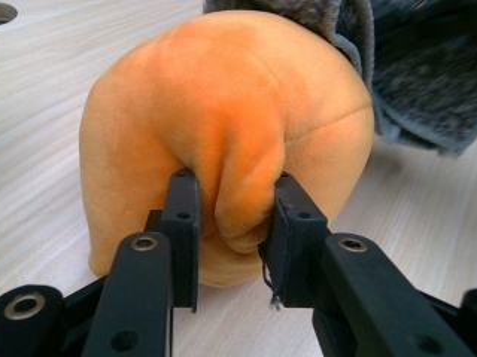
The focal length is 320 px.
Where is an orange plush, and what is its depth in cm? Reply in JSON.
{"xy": [233, 100], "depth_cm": 8.7}
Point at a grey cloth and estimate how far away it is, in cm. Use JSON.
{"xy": [438, 92], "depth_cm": 16.2}
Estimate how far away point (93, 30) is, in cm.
30.1
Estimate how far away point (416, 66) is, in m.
0.15
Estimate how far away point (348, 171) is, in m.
0.11
